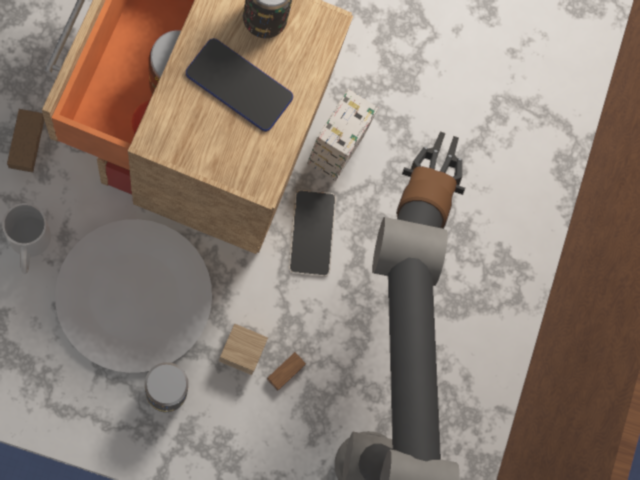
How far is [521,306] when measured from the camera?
2.27m

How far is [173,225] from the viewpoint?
7.339 feet

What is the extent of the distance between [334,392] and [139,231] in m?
0.41

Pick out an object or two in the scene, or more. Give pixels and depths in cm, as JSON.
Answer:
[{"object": "box", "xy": [25, 140], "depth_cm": 220.7}]

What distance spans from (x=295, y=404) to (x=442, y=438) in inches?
9.60

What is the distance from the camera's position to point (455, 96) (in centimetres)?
233.7

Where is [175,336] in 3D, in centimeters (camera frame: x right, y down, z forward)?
(-23.0, 15.4, 218.9)

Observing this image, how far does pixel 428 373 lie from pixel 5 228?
76.4 centimetres

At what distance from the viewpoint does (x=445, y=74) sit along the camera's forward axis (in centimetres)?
234.3

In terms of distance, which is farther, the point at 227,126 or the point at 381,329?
the point at 381,329

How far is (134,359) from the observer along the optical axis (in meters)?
2.17

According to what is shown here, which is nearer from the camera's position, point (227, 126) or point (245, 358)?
point (227, 126)

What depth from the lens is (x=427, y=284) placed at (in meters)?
1.79

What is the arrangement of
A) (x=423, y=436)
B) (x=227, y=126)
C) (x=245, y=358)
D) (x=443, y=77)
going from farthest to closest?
(x=443, y=77) > (x=245, y=358) > (x=227, y=126) > (x=423, y=436)

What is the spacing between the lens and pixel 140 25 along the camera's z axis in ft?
6.97

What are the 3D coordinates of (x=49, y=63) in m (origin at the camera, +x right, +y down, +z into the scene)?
(-0.397, -0.259, 2.015)

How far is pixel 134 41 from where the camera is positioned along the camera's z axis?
2.12 m

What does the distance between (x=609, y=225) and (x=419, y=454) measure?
552mm
